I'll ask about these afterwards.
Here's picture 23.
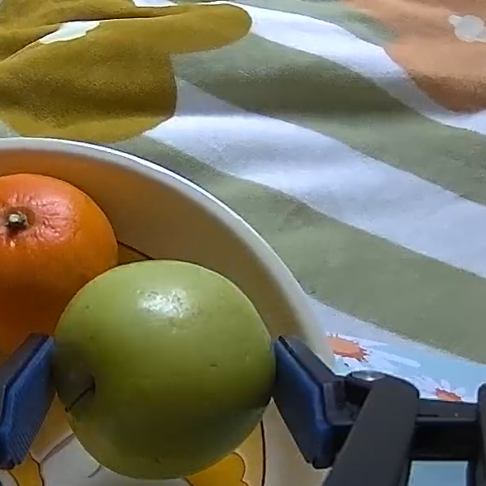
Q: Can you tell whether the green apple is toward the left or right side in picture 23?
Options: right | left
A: left
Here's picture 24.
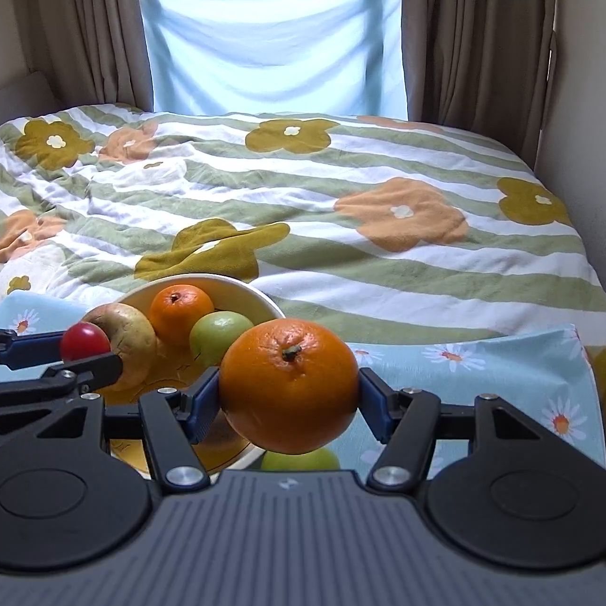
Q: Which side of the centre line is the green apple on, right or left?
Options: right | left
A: left
